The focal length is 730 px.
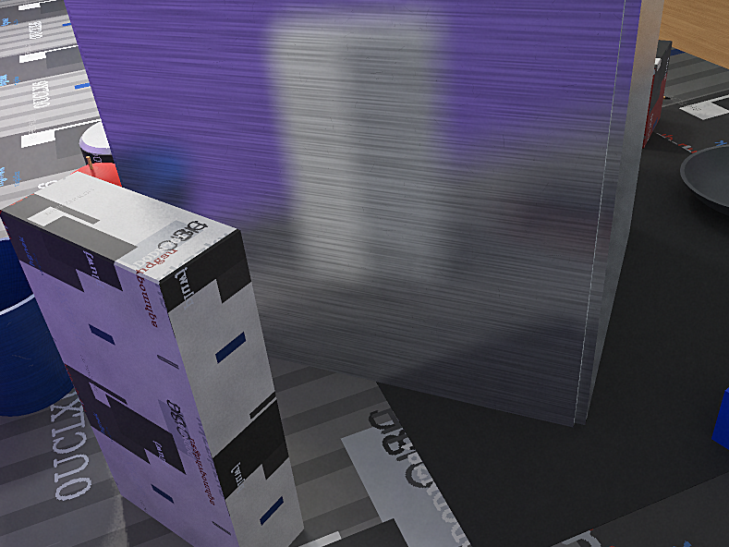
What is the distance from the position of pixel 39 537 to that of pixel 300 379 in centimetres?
15.9

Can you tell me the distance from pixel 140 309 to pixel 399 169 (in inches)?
5.61

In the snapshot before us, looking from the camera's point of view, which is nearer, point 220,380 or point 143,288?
point 143,288

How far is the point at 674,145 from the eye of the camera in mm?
636

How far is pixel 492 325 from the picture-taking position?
1.212 feet

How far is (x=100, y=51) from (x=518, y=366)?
0.266m

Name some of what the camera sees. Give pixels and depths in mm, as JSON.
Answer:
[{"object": "box", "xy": [164, 358], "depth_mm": 256}]

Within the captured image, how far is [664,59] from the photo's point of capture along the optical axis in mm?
625

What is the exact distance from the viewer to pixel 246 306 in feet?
0.876

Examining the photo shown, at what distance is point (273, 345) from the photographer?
0.446 meters

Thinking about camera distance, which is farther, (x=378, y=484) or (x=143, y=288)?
(x=378, y=484)

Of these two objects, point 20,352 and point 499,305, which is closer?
point 499,305

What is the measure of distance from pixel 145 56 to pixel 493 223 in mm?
188

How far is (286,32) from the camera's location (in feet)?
1.051

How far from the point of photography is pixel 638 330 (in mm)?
445

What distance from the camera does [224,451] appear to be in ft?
0.925

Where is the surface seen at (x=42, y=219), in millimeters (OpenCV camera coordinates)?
(-118, -20, 269)

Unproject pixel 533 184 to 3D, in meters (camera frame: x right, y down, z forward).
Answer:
(0.073, -0.038, 0.315)
